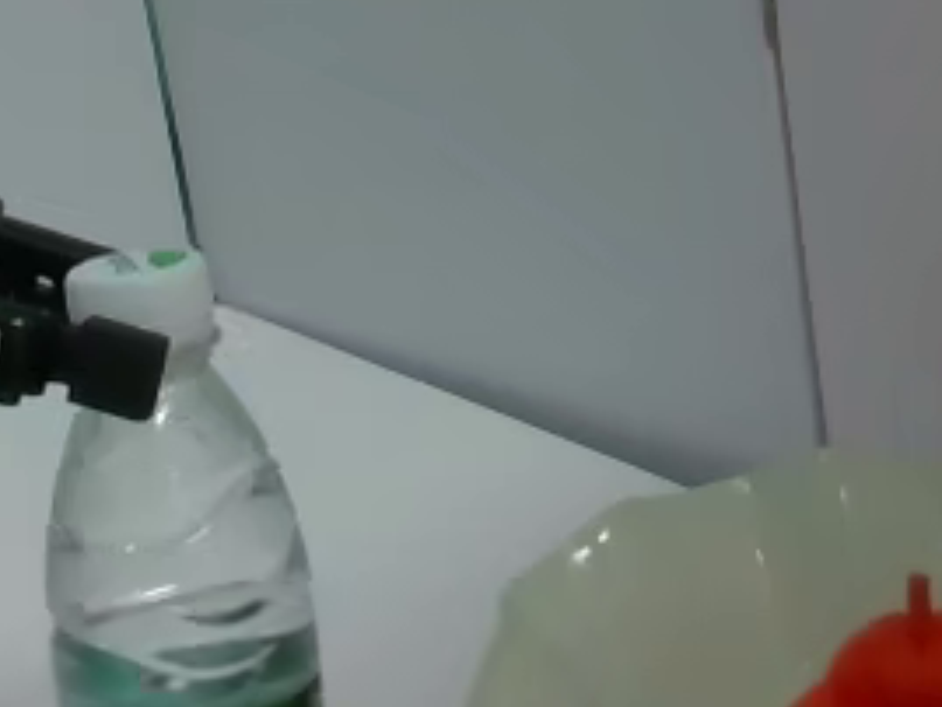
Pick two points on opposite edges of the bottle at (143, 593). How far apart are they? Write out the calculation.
Physical size ≈ 5.7 cm
Edges: (47, 604), (308, 575)
Size in pixels = √((308 - 47)² + (604 - 575)²) = 263 px
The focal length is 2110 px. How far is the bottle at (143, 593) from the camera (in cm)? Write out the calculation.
Distance from the camera = focal length · physical size / size in pixels = 2110 · 5.7 / 263 = 45.7 cm
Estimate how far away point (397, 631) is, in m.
0.699
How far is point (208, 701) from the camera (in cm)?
44.4
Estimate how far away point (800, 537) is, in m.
0.620
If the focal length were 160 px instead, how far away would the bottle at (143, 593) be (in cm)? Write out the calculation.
Distance from the camera = focal length · physical size / size in pixels = 160 · 5.7 / 263 = 3.5 cm
